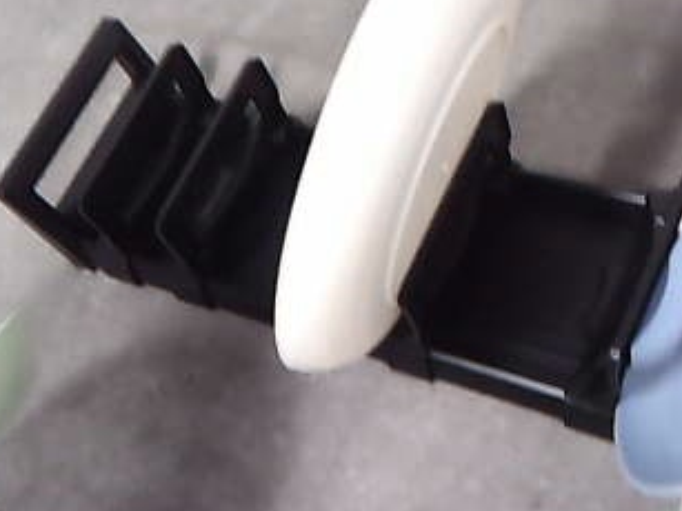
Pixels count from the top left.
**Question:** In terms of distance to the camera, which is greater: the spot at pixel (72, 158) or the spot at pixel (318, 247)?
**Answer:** the spot at pixel (72, 158)

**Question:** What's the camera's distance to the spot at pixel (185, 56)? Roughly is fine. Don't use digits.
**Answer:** fifty-four centimetres

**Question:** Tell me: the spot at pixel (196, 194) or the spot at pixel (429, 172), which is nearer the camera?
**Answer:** the spot at pixel (429, 172)

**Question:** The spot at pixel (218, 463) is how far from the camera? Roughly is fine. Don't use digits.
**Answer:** forty-nine centimetres

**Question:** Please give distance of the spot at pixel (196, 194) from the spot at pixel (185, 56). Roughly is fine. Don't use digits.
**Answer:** eight centimetres

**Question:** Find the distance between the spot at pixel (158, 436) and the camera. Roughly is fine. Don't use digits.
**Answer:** fifty centimetres

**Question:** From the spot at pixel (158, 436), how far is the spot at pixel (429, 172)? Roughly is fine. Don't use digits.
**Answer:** twenty-two centimetres

